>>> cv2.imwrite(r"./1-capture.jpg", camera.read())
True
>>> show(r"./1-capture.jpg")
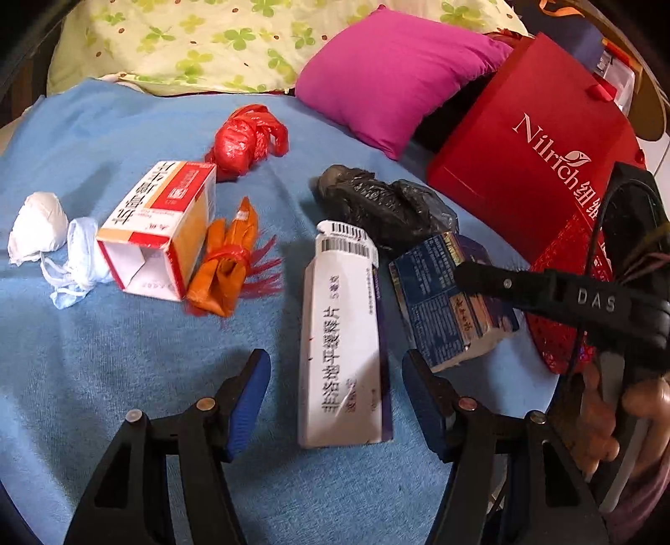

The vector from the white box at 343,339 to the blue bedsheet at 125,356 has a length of 4.8 inches.
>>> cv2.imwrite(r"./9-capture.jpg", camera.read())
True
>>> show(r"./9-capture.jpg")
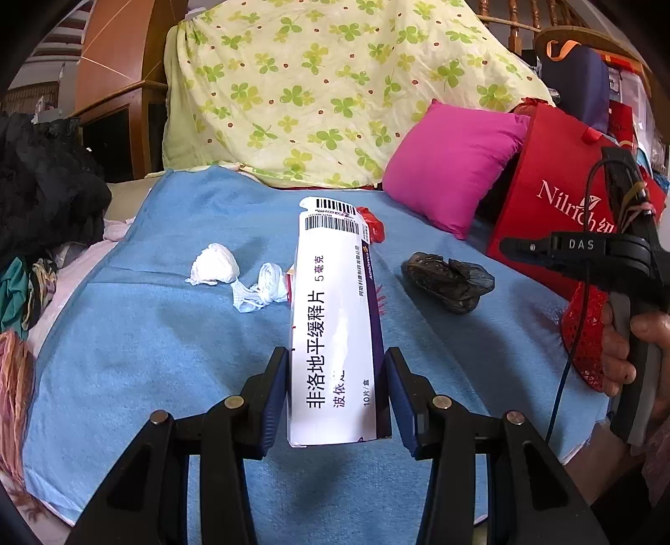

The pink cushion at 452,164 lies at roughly 18.8 inches from the camera.
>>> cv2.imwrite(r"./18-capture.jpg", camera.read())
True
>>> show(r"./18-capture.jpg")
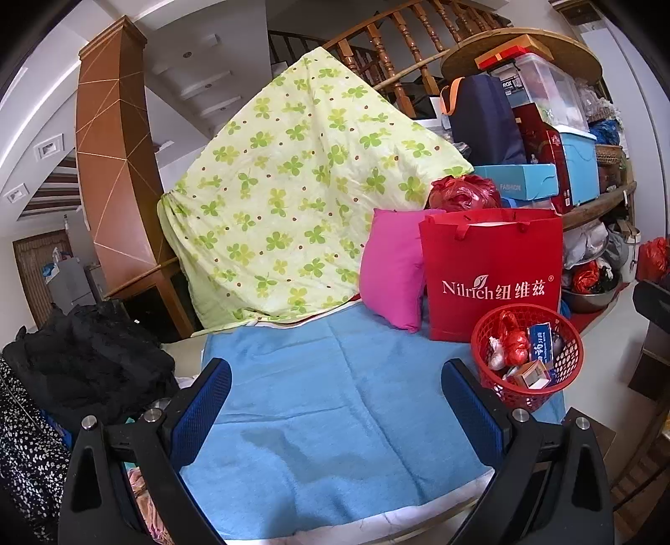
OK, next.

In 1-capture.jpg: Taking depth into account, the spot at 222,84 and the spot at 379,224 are 25.7 inches apart.
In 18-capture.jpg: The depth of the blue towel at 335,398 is 23.3 inches.
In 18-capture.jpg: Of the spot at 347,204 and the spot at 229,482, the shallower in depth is the spot at 229,482.
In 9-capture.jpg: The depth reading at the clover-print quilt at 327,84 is 30.7 inches.
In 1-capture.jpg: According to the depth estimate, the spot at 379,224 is 6.9 inches from the camera.
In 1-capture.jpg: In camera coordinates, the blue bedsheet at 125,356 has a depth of 4.1 inches.
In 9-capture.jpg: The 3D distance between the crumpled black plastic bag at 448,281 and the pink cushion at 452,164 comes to 13.7 inches.
